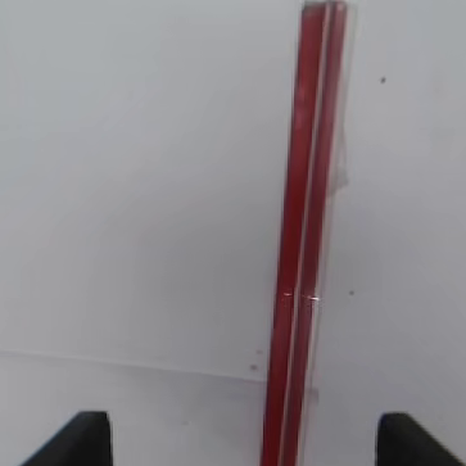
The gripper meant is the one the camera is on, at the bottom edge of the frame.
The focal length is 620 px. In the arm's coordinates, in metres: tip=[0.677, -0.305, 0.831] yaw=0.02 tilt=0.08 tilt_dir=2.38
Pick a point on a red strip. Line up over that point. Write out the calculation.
Red strip: at (301, 322)
Spot straight below the gripper: (256, 344)
Error right in the picture ≈ 0.012 m
Error up in the picture ≈ 0.007 m
Picture right, in the arm's axes = (cos(yaw), sin(yaw)) = (cos(0.02), sin(0.02)) = (1.000, 0.020)
Picture up, in the arm's axes = (-sin(yaw), cos(yaw)) = (-0.020, 1.000)
Move = error right × picture right + error up × picture up = 0.012 × (1.000, 0.020) + 0.007 × (-0.020, 1.000) = (0.012, 0.007) m
Target = tip + move = (0.677, -0.305) + (0.012, 0.007) = (0.689, -0.298) m
Length of the move = √(0.012² + 0.007²) = 0.014 m
Lined up to begin with (within 0.02 m)? 0.014 < 0.02, so yes
